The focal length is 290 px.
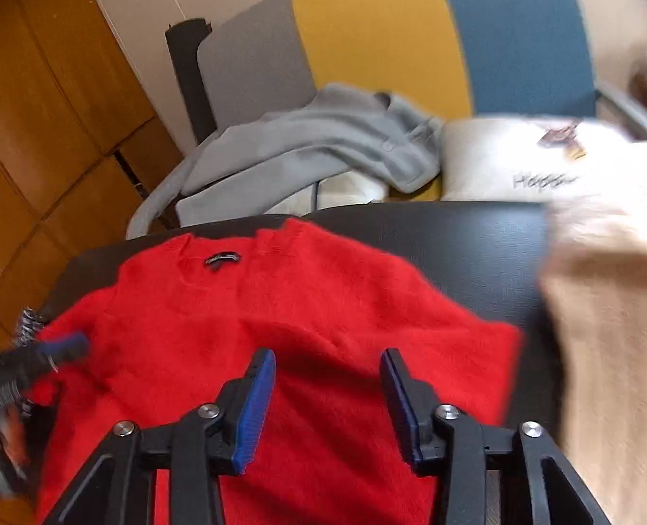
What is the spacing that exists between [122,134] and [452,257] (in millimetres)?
1349

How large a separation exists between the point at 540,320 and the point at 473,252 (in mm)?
76

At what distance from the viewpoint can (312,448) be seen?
0.128 m

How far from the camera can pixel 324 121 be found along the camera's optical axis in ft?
1.836

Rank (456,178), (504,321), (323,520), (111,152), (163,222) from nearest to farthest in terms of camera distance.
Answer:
(323,520) < (504,321) < (456,178) < (163,222) < (111,152)

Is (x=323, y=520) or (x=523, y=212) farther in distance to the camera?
(x=523, y=212)

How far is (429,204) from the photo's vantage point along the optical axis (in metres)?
0.260

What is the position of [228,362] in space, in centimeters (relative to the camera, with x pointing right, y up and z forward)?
(-6.5, -6.8, 18.6)

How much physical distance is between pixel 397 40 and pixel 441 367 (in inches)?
27.21

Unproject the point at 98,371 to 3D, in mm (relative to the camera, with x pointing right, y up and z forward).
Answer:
(-244, -114, 233)

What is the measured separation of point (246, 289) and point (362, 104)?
0.505 meters

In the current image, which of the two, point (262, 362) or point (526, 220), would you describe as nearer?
point (262, 362)

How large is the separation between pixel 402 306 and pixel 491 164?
14.95 inches

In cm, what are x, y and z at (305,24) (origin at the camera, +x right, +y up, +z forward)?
(-4.6, 59.9, 55.9)

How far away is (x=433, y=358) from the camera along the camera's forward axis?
0.145 meters

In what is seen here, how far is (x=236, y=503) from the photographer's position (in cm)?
11.6

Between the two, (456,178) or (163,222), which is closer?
(456,178)

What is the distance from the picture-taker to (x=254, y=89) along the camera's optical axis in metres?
0.724

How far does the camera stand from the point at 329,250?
237mm

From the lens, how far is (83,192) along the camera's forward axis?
0.817 meters

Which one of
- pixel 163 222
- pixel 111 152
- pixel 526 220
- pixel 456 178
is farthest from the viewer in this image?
pixel 111 152

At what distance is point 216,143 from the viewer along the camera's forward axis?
70.9cm

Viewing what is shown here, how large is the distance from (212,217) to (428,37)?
63.3 cm
